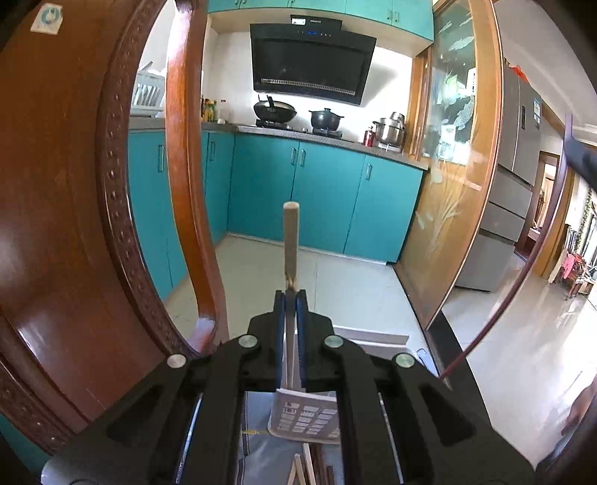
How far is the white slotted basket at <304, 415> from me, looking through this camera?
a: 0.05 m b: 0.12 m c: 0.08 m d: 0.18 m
d
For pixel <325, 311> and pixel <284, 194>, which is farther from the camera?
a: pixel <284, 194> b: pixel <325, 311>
a
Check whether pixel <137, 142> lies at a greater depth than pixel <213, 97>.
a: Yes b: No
b
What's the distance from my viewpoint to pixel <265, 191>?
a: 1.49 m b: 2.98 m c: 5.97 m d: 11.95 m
a
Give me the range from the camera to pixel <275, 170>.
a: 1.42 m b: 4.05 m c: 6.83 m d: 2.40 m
a
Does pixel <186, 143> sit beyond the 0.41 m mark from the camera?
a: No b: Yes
a
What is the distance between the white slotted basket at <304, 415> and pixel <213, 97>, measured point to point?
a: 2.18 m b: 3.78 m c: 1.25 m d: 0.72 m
a
